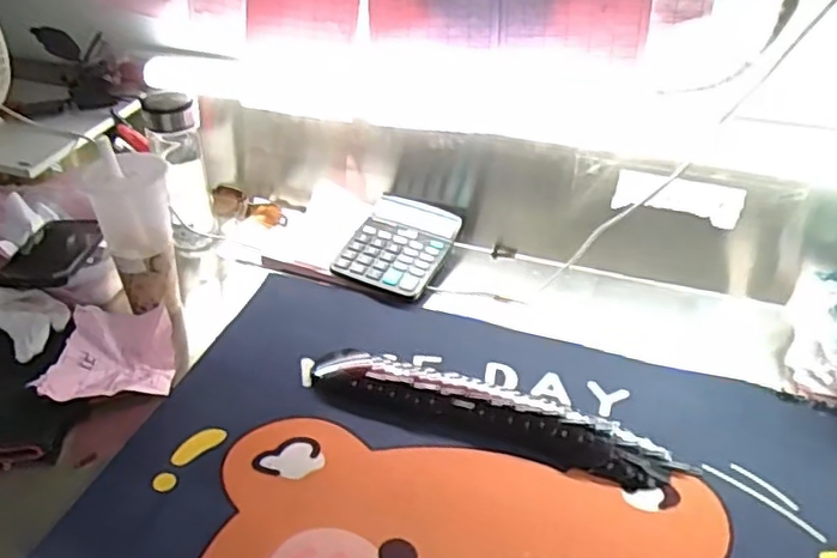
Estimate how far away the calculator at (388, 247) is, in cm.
90.5
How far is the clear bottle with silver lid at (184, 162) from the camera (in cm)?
92.1
